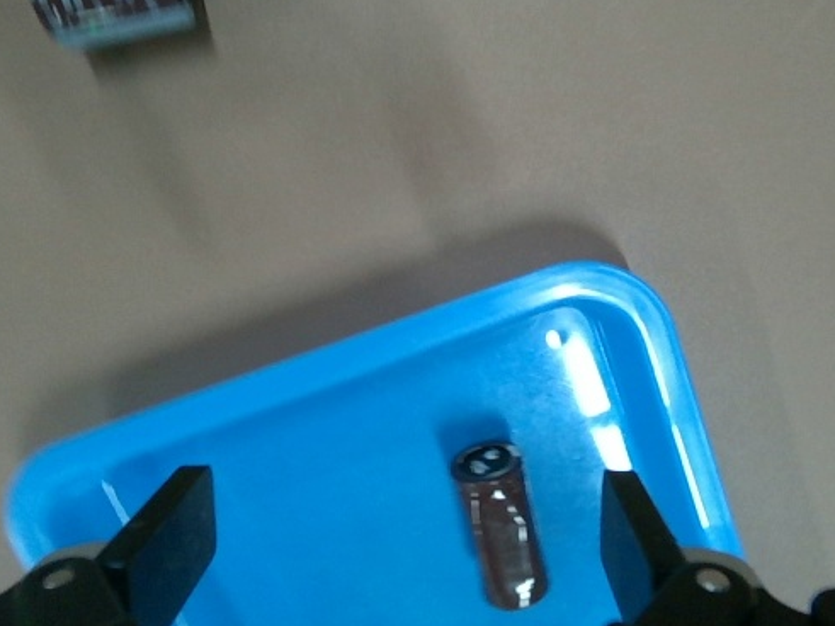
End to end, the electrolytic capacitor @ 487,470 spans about 7cm.
